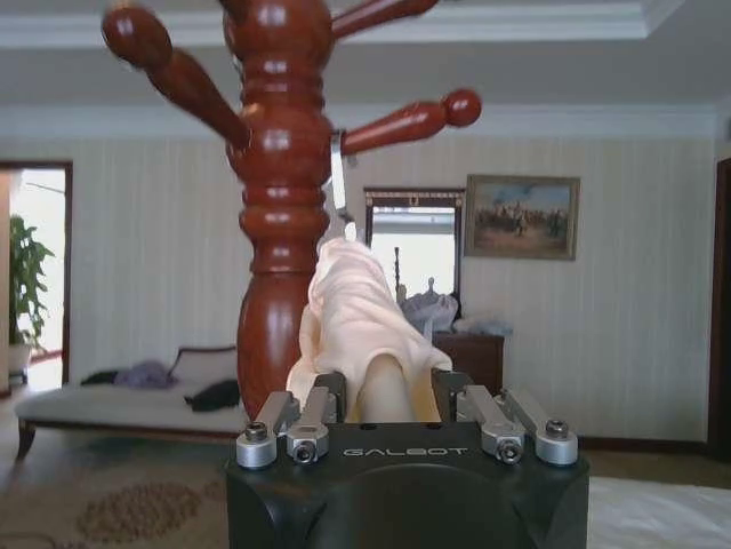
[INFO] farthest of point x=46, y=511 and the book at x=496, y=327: not in frame
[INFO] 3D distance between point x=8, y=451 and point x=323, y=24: 3.80 metres
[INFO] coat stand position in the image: x=280, y=206
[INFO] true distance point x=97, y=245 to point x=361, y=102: 2.38 metres
